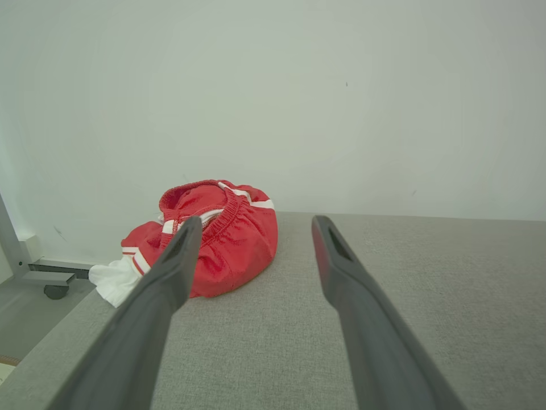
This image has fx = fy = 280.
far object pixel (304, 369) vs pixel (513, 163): pixel (513, 163)
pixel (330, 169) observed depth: 667 mm
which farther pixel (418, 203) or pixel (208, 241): pixel (418, 203)
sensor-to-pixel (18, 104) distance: 687 mm
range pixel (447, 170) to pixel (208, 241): 576 mm
